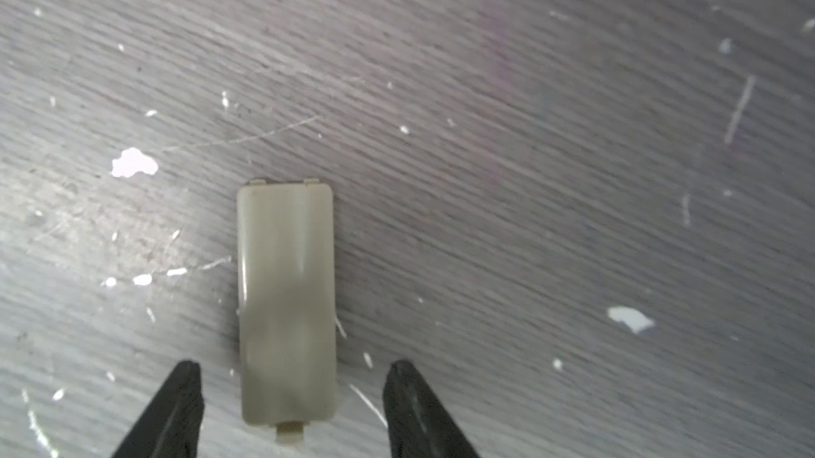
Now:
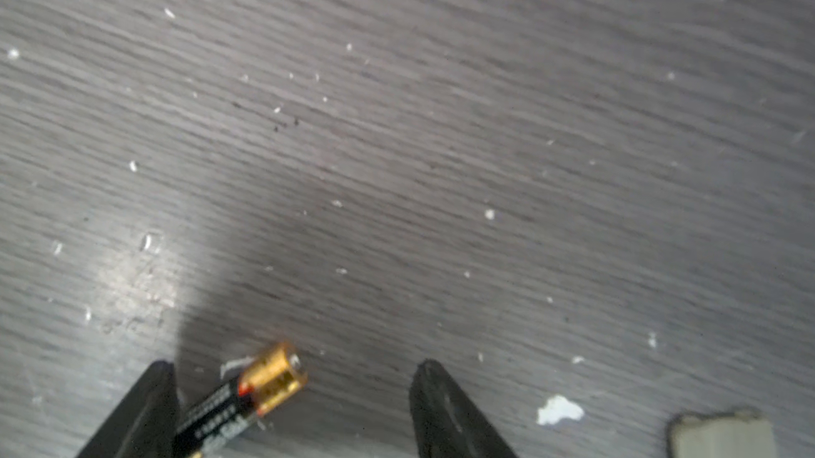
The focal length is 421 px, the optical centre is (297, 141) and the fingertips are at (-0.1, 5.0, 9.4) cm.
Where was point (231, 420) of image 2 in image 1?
out of view
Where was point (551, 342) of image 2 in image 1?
[124, 92]
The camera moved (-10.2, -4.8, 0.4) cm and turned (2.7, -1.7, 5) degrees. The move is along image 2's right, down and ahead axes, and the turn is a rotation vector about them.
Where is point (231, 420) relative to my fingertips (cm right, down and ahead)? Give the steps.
Same point in image 1: out of view, so can't triangulate
Depth ~ 9.4 cm
Right of the camera ~ -1.4 cm
Down from the camera ~ 5.8 cm
From the fingertips = (right, down, depth) - fingertips = (-1.4, 5.8, 9.4) - (-0.1, 5.0, 9.4) = (-1.3, 0.8, 0.0) cm
Between the fingers? yes
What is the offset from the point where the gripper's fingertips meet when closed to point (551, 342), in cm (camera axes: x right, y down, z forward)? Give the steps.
Same point in image 1: (124, 92)
Lens distortion: small
With the camera's turn undone = (124, 92) rotated by (-2.7, 1.7, -5) degrees = (136, 127)
Disparity in x = 136 - 551 = -415 px
Pixels from centre = 136 - 297 = -161 px
Depth = (focal length * move right - pixels from centre * move ahead) / disparity = (421 * (-10.2) - (-161) * 0.4) / (-415) = (-4294.2 - (-64.4)) / (-415) = -4229.8 / (-415) = 10.2 cm
Right of the camera ~ 6.2 cm
Down from the camera ~ 4.6 cm
From the fingertips = (right, down, depth) - fingertips = (6.2, 4.6, 10.2) - (-0.1, 5.0, 9.4) = (6.3, -0.4, 0.8) cm
Between the fingers? no
